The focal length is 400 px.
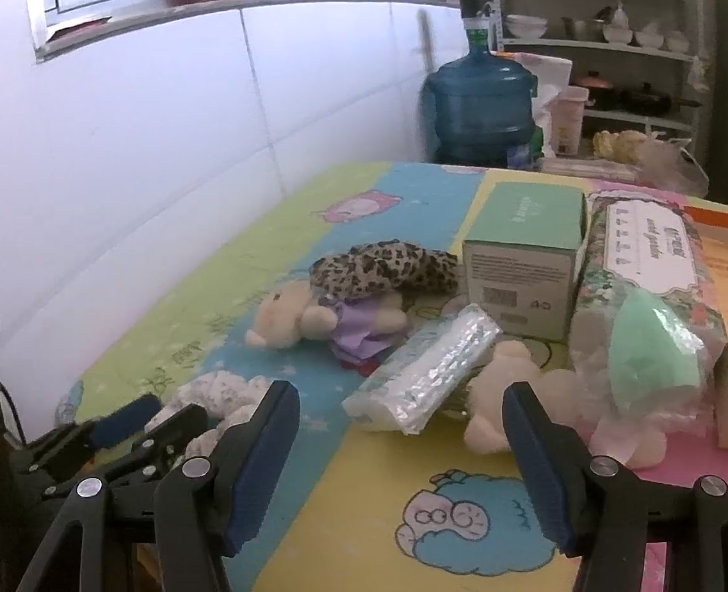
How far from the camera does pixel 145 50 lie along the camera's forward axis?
28.6cm

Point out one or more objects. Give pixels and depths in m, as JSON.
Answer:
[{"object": "floral-wrapped tissue pack", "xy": [650, 257], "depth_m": 0.175}, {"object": "mint-green cardboard box", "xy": [525, 257], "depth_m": 0.196}]

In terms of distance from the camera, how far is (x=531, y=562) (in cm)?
12.7

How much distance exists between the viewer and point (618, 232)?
0.200 meters

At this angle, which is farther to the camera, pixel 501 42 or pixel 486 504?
pixel 501 42

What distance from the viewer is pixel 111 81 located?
267 mm

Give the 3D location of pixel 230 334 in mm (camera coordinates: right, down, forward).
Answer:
(-103, 29, 291)

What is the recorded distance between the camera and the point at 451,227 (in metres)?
0.352

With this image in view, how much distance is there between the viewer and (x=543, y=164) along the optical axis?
0.862 meters

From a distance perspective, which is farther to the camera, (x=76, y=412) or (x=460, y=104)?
(x=460, y=104)

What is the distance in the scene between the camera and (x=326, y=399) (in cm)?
22.5

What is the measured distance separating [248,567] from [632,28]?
2.175m

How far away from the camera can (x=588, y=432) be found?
0.144 m

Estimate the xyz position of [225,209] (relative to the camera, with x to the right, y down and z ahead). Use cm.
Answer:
(-16.2, -9.7, 43.0)

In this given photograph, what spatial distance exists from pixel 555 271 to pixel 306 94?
468 millimetres

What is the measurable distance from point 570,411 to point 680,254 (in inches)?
4.67

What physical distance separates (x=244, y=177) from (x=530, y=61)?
1.038 metres

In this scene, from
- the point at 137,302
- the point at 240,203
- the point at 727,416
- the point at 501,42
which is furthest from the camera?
the point at 501,42
